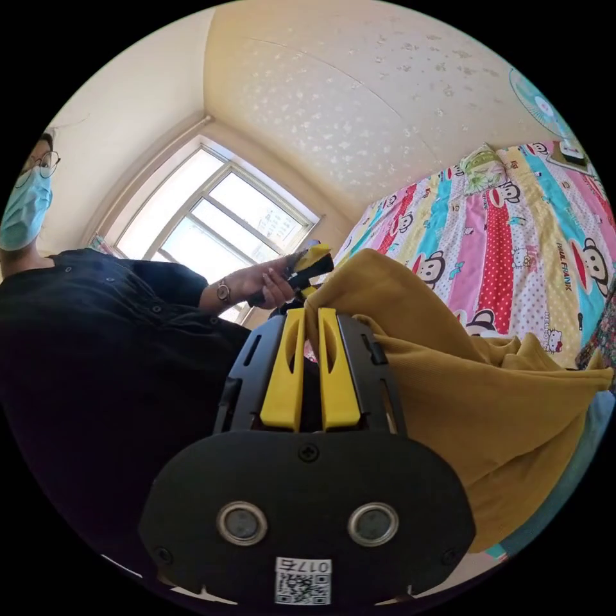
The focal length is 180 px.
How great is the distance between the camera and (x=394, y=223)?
3.231ft

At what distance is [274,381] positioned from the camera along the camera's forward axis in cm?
7.2

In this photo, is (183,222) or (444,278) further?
(183,222)

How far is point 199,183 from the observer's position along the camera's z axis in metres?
1.580

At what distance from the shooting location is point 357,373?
74mm

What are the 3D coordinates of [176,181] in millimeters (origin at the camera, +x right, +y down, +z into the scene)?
(-1621, -1594, 1471)

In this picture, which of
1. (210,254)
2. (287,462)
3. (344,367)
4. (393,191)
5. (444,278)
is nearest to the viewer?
(287,462)

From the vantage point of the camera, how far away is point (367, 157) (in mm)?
1095

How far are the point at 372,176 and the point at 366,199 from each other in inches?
11.53

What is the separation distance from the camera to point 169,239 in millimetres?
1577

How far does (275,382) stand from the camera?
0.236 ft

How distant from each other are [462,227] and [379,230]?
25.29 inches

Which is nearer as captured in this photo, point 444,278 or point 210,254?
point 444,278

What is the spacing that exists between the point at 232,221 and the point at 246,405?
2.196 m

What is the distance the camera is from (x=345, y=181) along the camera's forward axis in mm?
1478

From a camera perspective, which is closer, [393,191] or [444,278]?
[444,278]

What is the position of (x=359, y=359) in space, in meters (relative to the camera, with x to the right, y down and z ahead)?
(0.023, 0.021, 0.080)

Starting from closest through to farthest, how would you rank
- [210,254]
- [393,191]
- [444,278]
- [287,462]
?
[287,462] < [444,278] < [393,191] < [210,254]

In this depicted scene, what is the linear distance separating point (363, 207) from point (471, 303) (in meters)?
1.684

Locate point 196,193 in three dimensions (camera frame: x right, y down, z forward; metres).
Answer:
(-1.312, -1.383, 1.565)

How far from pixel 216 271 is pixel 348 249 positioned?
1.404 metres

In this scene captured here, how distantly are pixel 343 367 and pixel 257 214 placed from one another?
7.318 ft

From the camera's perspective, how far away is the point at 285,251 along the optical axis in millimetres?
1969
